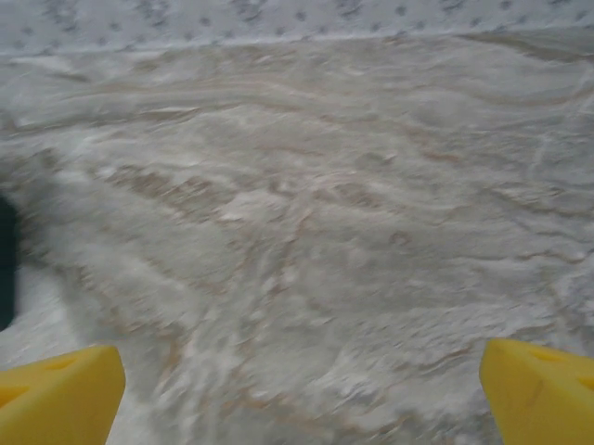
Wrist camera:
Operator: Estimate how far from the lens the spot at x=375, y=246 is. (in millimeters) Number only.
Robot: 270
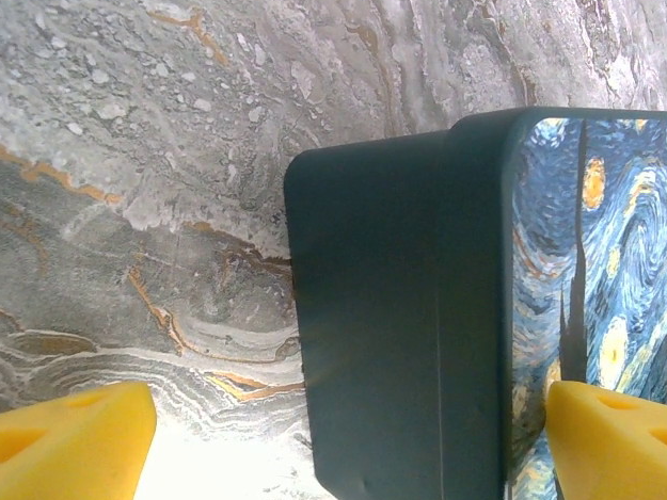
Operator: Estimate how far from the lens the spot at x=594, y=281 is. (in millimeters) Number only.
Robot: 102
